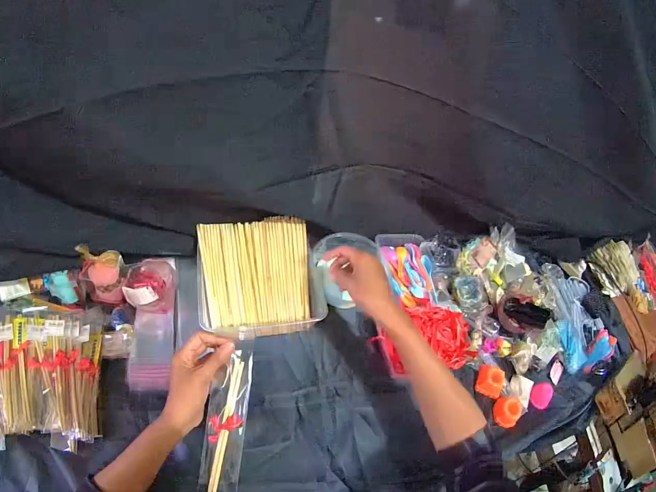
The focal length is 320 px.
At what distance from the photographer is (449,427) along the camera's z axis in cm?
32.0

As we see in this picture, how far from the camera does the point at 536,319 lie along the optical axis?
0.575 meters

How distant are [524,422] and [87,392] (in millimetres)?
756

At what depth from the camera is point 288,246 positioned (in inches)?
21.72

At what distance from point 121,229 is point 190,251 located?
0.132m

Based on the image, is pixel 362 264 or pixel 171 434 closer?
pixel 171 434

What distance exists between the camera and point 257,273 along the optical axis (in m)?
0.524

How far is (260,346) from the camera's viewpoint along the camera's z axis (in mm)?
481

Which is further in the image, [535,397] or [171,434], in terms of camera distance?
[535,397]

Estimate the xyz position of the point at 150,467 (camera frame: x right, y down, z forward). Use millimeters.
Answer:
(-191, 255, 253)

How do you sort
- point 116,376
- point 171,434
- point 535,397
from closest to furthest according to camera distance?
1. point 171,434
2. point 116,376
3. point 535,397

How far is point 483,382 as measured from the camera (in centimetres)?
47.8

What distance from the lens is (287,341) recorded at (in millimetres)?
492

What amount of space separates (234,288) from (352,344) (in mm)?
217

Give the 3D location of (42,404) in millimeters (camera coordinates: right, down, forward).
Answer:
(-398, 229, 270)

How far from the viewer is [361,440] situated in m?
0.395

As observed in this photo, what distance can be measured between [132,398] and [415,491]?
1.442 ft

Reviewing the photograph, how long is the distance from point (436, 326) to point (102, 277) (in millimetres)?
572

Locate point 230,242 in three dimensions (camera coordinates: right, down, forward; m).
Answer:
(-0.166, -0.007, 0.525)

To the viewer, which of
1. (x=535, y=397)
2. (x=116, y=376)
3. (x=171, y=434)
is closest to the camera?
(x=171, y=434)

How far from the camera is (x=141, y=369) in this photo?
15.63 inches

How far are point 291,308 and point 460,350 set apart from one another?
30.2cm
